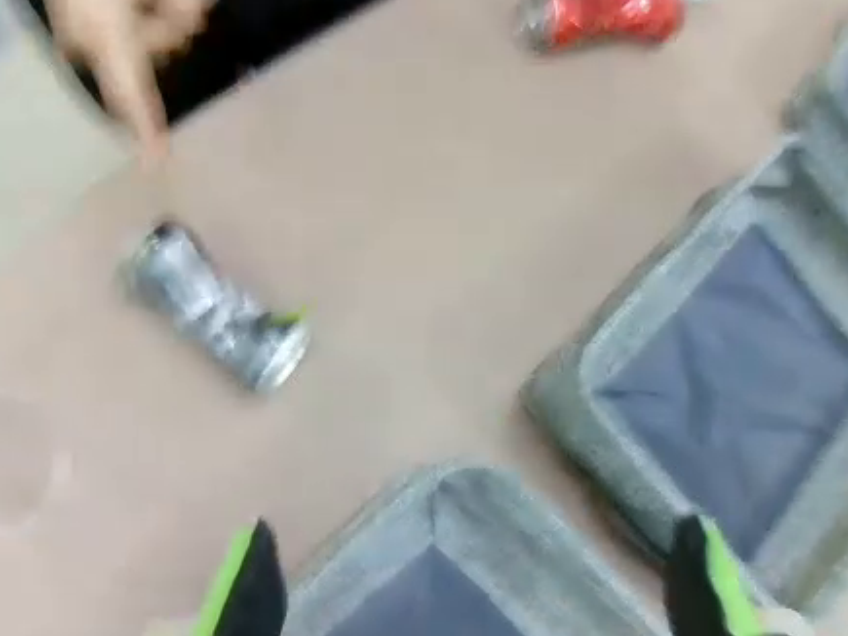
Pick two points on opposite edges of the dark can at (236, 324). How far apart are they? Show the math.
True span ≈ 11.2 cm
Edge pixels: (141, 248), (293, 370)
Apparent span = √((293 - 141)² + (370 - 248)²) = 195 px
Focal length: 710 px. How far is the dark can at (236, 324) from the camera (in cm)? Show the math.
Distance from the camera = focal length × true span / apparent span = 710 × 11.2 / 195 = 40.8 cm
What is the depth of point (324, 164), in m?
0.46
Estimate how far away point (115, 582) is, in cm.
36.6
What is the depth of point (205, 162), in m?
0.45
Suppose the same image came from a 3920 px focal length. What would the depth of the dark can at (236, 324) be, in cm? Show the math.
Distance from the camera = focal length × true span / apparent span = 3920 × 11.2 / 195 = 225.1 cm
